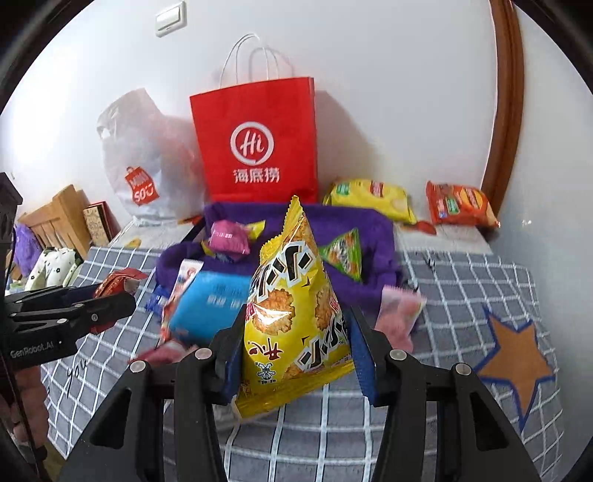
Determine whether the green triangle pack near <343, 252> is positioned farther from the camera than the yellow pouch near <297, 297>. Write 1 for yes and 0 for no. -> 1
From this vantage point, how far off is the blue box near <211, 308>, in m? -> I'd estimate 0.220 m.
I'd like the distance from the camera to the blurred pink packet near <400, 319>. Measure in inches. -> Depth: 9.0 in.
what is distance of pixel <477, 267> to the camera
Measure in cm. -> Depth: 31.2 cm.
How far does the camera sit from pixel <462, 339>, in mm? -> The depth is 222 mm.
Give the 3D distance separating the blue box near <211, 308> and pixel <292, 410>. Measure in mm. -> Somewhere around 134 mm.
